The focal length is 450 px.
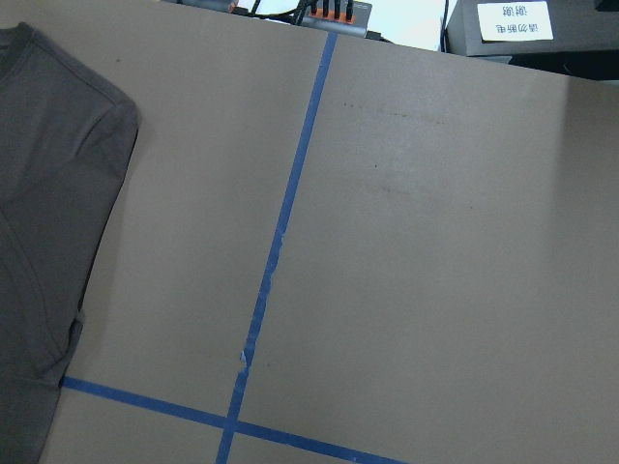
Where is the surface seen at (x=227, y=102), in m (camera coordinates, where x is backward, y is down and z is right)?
(-0.460, -0.131, -0.085)

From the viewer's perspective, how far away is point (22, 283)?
1.395ft

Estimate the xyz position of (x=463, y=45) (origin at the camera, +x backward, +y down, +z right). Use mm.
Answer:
(-518, -214, 177)

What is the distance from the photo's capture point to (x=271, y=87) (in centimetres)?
46.2

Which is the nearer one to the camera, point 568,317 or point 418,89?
point 568,317

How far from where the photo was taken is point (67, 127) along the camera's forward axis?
0.46 metres

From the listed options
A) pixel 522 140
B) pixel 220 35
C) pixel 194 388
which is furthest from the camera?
pixel 220 35

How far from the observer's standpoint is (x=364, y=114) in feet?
1.49

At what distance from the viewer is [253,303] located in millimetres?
417

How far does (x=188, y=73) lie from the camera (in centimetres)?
46.8

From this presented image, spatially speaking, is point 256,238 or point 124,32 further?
point 124,32

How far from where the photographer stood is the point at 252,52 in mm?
471

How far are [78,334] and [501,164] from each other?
0.43m

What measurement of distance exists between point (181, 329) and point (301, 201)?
0.539 feet

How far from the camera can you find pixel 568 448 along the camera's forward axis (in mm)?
385

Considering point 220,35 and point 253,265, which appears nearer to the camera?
point 253,265

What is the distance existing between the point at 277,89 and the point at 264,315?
23.0 centimetres

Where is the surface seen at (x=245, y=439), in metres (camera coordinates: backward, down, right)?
(-0.392, 0.183, -0.058)

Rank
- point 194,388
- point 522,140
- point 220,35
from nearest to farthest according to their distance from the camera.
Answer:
point 194,388 < point 522,140 < point 220,35

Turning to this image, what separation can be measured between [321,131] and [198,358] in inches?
9.74

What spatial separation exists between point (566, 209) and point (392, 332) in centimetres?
20.6

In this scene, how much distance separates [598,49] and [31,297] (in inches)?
25.54

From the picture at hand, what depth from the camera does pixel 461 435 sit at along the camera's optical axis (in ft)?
1.28
